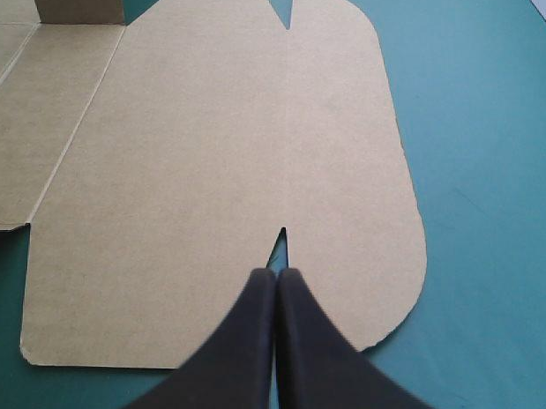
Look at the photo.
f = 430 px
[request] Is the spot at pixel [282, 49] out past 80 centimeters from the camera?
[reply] No
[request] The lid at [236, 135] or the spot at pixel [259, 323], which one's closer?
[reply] The spot at pixel [259, 323]
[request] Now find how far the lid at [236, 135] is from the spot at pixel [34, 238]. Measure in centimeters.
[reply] 17.2 centimeters
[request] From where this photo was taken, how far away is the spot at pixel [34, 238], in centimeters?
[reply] 30.2 centimeters
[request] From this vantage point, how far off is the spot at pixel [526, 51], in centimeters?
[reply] 46.8 centimeters
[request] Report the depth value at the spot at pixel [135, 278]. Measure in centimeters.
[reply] 28.7 centimeters
